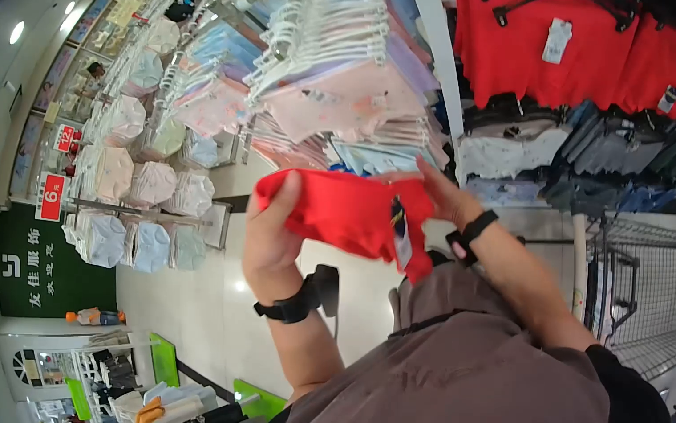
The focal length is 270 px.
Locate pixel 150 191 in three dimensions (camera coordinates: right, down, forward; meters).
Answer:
(-1.207, -0.157, 1.463)

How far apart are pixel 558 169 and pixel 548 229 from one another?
0.448 metres

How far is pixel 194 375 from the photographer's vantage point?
7.040 ft

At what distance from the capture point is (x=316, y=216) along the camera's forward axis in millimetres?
239

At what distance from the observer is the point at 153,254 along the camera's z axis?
145.7cm

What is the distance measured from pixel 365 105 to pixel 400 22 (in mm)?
195

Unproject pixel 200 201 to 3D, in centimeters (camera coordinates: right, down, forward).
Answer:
(-99.1, -9.1, 179.0)

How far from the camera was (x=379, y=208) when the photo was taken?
0.242 meters

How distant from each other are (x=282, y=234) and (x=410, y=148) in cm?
53.0

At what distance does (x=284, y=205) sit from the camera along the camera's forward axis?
9.19 inches

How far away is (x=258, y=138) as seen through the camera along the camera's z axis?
875mm

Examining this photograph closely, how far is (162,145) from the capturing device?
152.7 centimetres

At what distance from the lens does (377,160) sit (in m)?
0.771

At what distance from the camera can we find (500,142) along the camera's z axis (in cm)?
59.0

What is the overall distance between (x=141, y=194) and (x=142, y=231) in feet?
0.784

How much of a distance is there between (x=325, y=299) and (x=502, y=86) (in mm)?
513

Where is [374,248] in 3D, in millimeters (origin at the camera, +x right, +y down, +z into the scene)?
(36, 36, 264)
